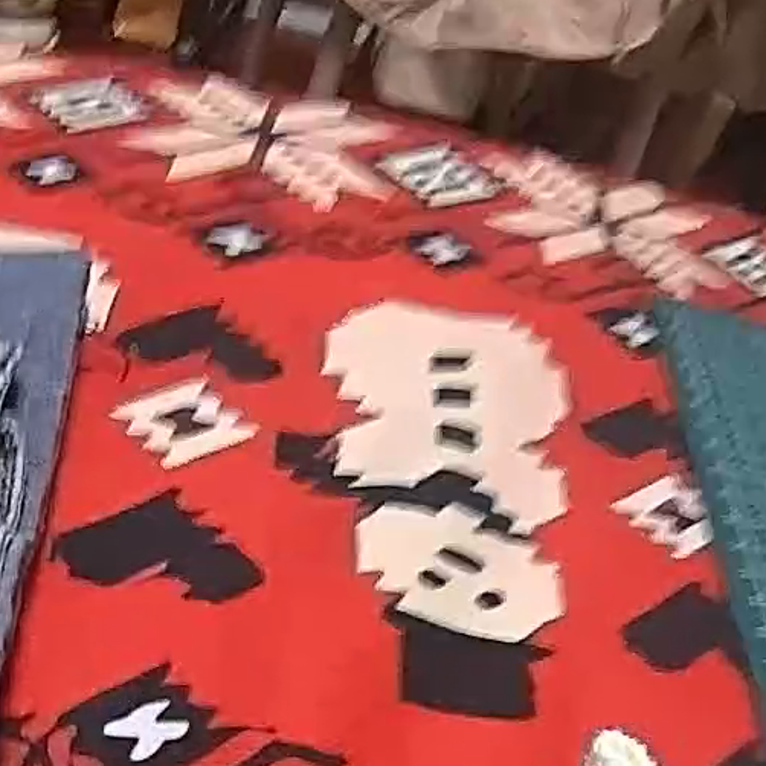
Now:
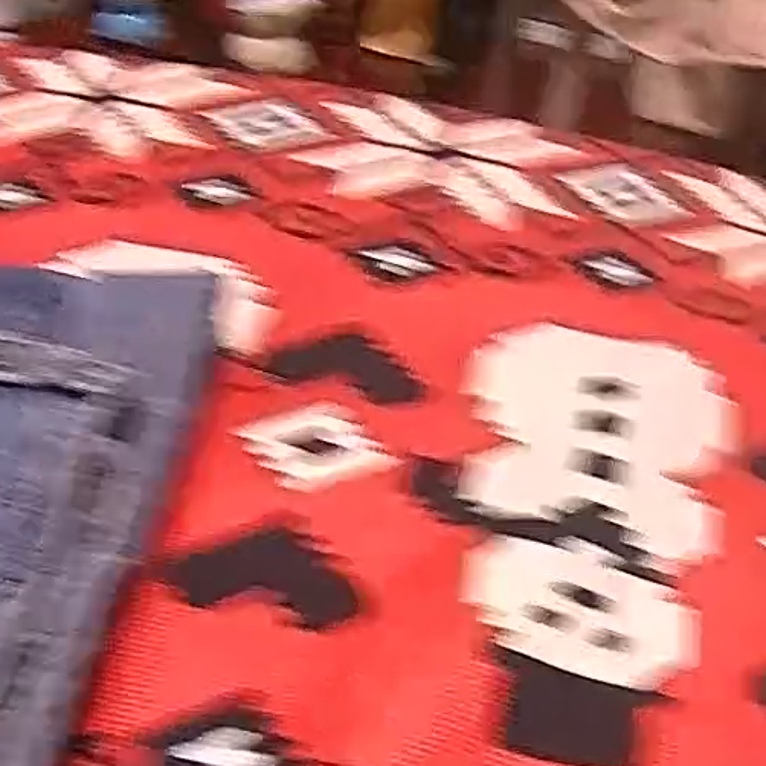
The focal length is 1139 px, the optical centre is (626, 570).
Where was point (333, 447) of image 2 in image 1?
[202, 424]
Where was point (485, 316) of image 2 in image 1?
[327, 295]
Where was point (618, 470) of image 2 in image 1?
[471, 441]
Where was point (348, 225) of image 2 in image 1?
[182, 206]
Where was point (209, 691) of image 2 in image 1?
[127, 666]
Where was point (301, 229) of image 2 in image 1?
[137, 211]
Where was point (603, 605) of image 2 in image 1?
[478, 567]
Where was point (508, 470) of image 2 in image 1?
[371, 442]
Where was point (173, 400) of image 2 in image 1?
[52, 379]
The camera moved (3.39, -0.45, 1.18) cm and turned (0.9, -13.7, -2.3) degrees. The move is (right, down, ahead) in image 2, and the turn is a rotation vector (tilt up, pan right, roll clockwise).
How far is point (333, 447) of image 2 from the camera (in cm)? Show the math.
Same point in image 1: (202, 424)
Lens distortion: too large to triangulate
Depth ~ 26.3 cm
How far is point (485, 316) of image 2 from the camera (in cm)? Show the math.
Same point in image 1: (327, 295)
Lens distortion: too large to triangulate
Depth ~ 31.5 cm
